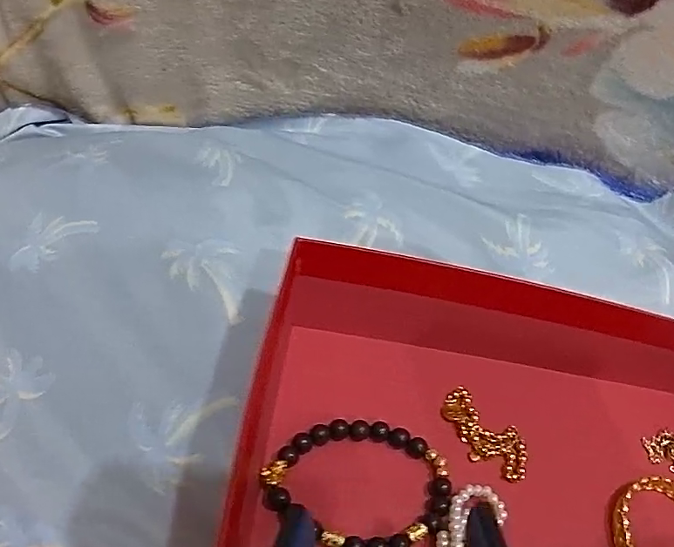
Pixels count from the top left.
Q: Guess how far the spot at (10,268) is from the lens. Use inches. No need to be exact.
A: 9 inches
Q: Can you measure the spot at (220,107) to the spot at (309,304)? Use inches. No need to be exact.
A: 8 inches
Q: How far apart are the spot at (411,415) and the spot at (336,135) in real space, point to point? Use inches. No need to be exact.
A: 8 inches
Q: Which one is closer to the lens, the spot at (282,84) or the spot at (309,304), in this image?
A: the spot at (309,304)
Q: Checking: how far is the spot at (282,84) from the spot at (268,212)? Use inches. No need to be exact.
A: 5 inches
Q: Compare the spot at (411,415) with the spot at (220,107): which one is closer to the camera?
A: the spot at (411,415)
